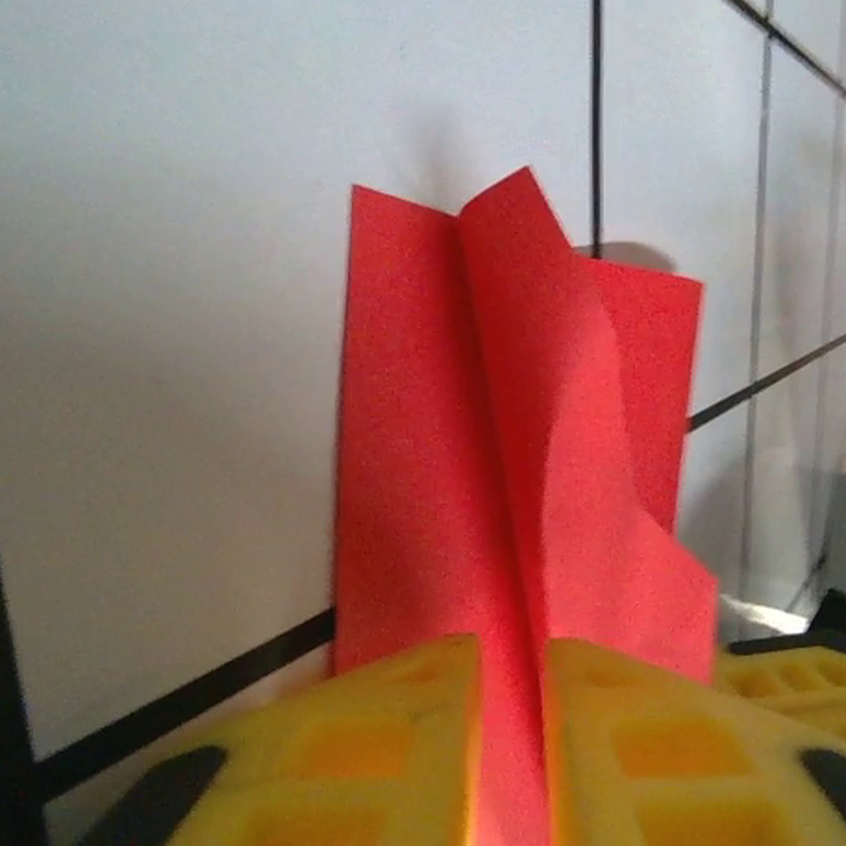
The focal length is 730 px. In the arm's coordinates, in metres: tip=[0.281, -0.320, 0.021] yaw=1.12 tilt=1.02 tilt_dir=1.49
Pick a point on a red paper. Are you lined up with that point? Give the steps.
Red paper: pixel (510, 485)
Going straight down, the gripper lands at: (429, 646)
Error right in the picture: about 0.008 m
Error up in the picture: about 0.022 m
Picture right, in the arm's axes = (cos(yaw), sin(yaw)) = (cos(1.12), sin(1.12)) = (0.436, 0.900)
Picture up, in the arm's axes = (-sin(yaw), cos(yaw)) = (-0.900, 0.436)
Move = error right * picture right + error up * picture up = 0.008 * (0.436, 0.900) + 0.022 * (-0.900, 0.436) = (-0.016, 0.017) m
New position = tip + move = (0.281, -0.320) + (-0.016, 0.017) = (0.265, -0.303) m
Length of the move = sqrt((-0.016)^2 + 0.017^2) = 0.023 m
Lined up (within 0.02 m)? 0.023 >= 0.02, so no
